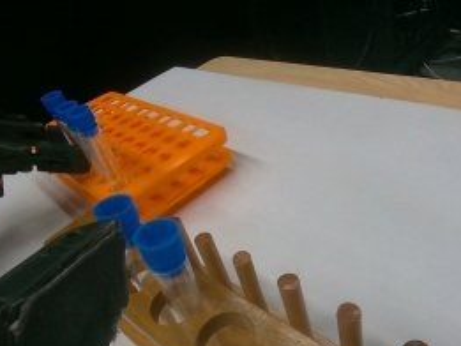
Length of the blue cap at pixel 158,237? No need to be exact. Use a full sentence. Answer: Judging from the image, the blue cap at pixel 158,237 is about 2 cm long.
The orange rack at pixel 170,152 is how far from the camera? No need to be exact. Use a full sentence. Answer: The orange rack at pixel 170,152 lies at roughly 35 cm from the camera.
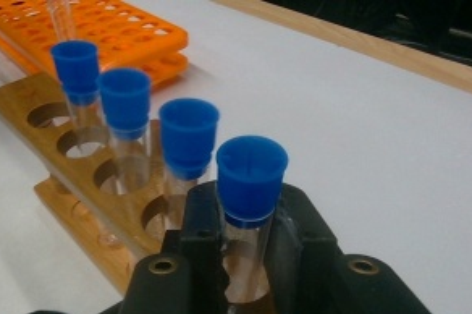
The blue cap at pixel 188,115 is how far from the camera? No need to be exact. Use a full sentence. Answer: The blue cap at pixel 188,115 lies at roughly 8 cm from the camera.
